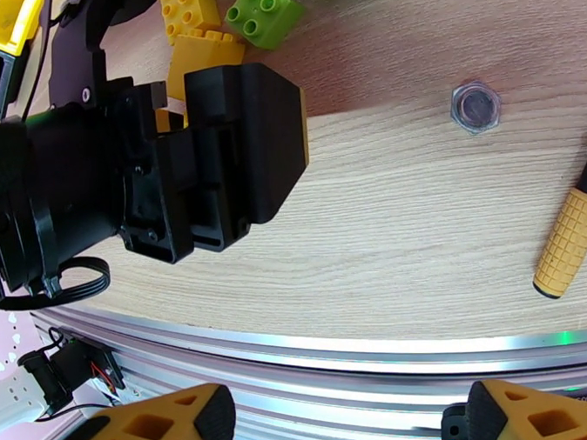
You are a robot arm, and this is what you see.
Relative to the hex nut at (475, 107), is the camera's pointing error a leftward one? Yes
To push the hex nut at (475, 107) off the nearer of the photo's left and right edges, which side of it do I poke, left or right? Left
